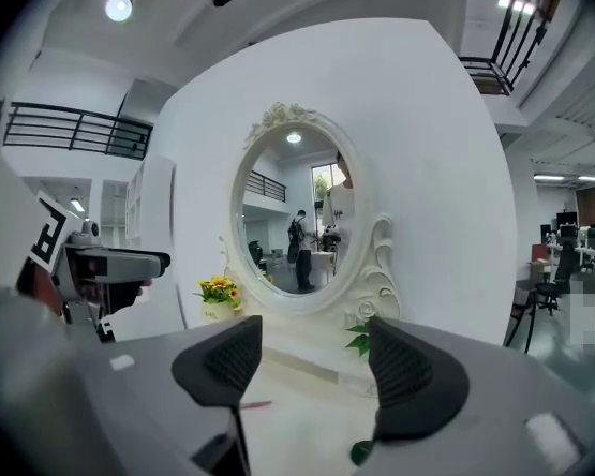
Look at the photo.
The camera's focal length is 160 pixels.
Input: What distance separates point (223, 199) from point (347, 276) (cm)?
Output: 58.1 cm
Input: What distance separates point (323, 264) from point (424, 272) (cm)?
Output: 27.3 cm
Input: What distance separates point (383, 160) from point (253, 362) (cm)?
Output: 46.6 cm
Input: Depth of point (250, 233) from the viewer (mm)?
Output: 605 mm
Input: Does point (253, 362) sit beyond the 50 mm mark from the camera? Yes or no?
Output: yes
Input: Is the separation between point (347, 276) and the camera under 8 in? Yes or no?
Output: no
